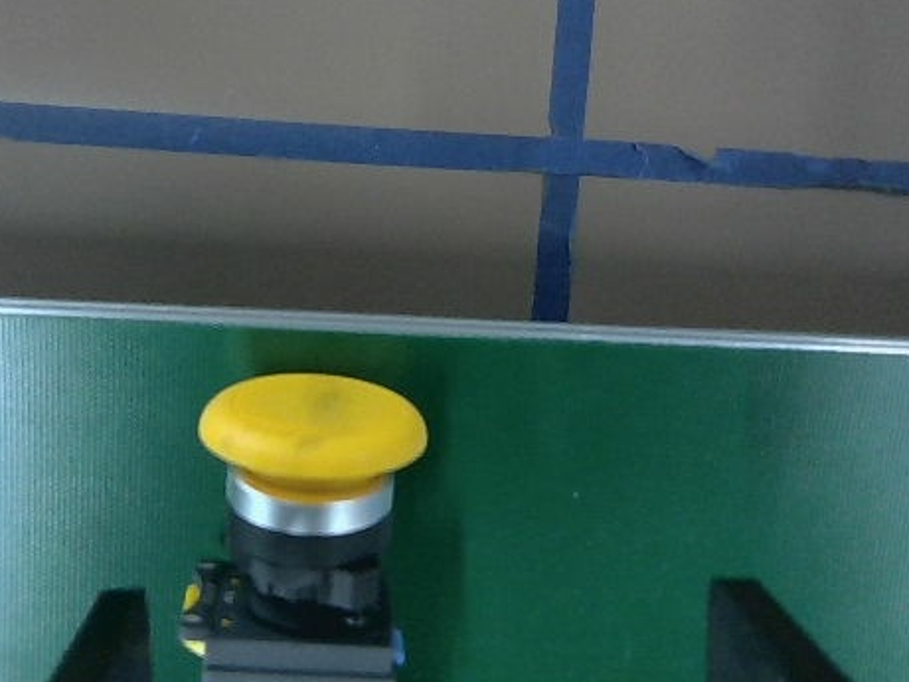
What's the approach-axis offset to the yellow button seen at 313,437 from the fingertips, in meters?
0.005 m.
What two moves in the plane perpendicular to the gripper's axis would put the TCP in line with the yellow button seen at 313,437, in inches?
0.7 in left / 1.1 in up.
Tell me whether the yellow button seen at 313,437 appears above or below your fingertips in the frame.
Above.
